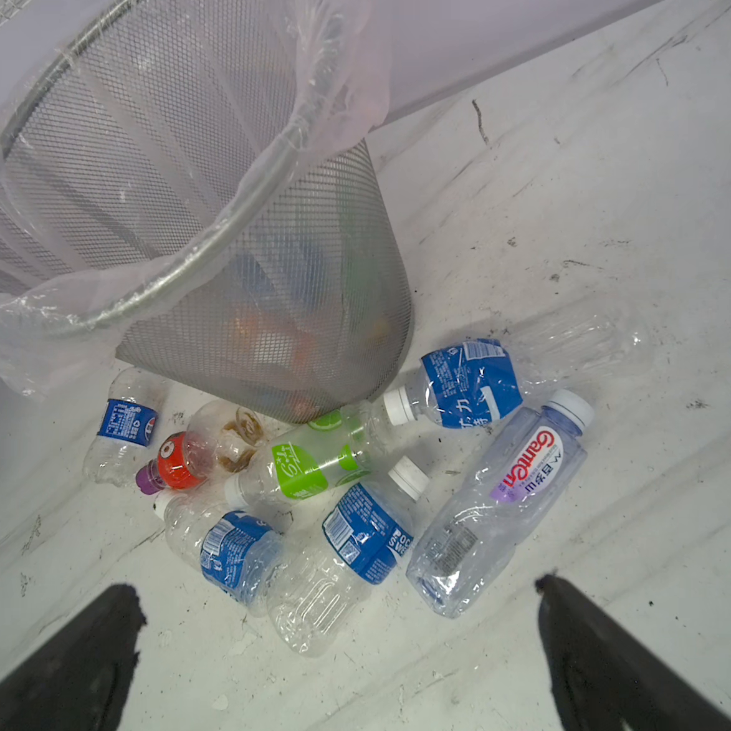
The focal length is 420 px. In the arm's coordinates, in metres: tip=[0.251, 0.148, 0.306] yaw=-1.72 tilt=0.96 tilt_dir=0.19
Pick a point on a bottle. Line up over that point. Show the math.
Bottle: pixel (528, 465)
Going straight down, the gripper lands at: (479, 574)
Error right in the image ≈ 0.046 m
Error up in the image ≈ 0.067 m
Image right, in the arm's axes = (cos(yaw), sin(yaw)) = (cos(-1.72), sin(-1.72)) = (-0.149, -0.989)
Image up, in the arm's axes = (-sin(yaw), cos(yaw)) = (0.989, -0.149)
Move = error right * image right + error up * image up = 0.046 * (-0.149, -0.989) + 0.067 * (0.989, -0.149) = (0.059, -0.055) m
New position = tip + move = (0.251, 0.148) + (0.059, -0.055) = (0.310, 0.093) m
Length of the move = sqrt(0.059^2 + (-0.055)^2) = 0.081 m
Lined up already (within 0.02 m)? 0.081 >= 0.02, so no
